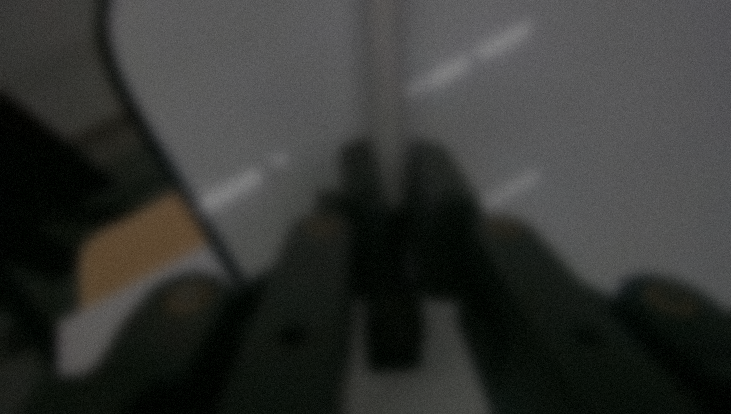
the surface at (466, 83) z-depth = 11.6 cm
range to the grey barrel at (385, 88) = 10.0 cm
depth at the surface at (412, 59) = 11.3 cm
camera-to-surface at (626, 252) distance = 12.7 cm
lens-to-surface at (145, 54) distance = 10.0 cm
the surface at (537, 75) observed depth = 11.9 cm
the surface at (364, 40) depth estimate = 10.7 cm
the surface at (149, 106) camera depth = 10.1 cm
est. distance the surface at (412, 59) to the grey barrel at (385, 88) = 2.1 cm
